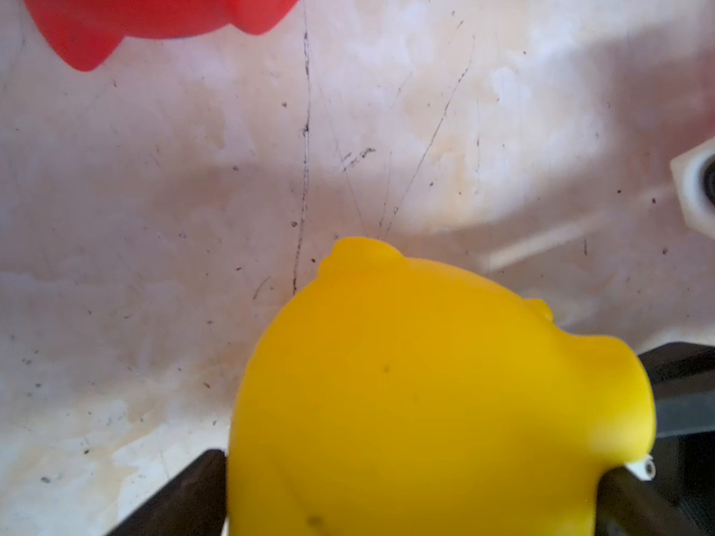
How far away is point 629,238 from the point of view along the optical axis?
175mm

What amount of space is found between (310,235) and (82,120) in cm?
8.4

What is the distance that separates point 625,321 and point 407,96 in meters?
0.159

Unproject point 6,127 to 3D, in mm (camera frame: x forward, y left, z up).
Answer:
(134, 114, 43)

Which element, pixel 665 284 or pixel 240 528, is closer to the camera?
pixel 240 528

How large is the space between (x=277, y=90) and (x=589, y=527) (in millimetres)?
158

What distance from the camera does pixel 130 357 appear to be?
5.80 inches

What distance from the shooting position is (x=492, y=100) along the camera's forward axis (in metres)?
0.157

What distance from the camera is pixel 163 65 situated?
13.8 cm

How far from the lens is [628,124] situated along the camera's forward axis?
0.552 ft

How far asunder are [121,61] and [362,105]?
0.084 meters

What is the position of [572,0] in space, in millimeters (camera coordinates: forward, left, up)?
(158, -102, 118)

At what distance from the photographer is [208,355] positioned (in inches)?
5.95

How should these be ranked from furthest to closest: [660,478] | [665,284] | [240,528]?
[665,284]
[660,478]
[240,528]

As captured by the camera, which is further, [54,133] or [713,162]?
[54,133]

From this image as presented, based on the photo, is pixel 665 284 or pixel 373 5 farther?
pixel 665 284

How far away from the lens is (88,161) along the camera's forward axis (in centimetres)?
13.8

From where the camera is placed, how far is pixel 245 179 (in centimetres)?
14.6

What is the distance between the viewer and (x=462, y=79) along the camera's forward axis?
154 mm

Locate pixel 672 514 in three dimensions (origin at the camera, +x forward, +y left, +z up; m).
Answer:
(0.064, -0.061, -0.045)

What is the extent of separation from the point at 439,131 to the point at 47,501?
202 mm

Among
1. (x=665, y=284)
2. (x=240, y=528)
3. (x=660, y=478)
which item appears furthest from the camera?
(x=665, y=284)

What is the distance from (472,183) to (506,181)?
17 millimetres
